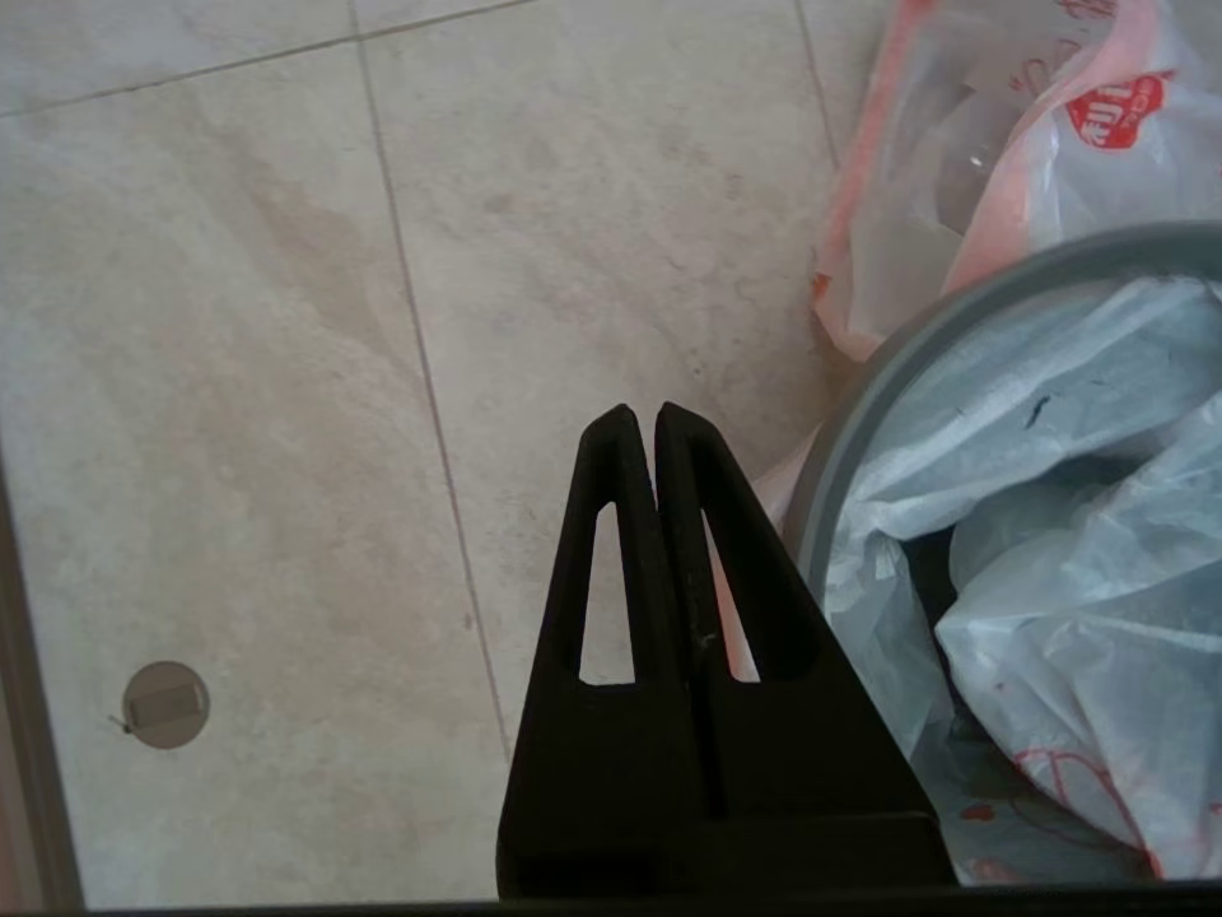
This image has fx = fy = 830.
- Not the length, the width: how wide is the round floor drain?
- 6.2 cm.
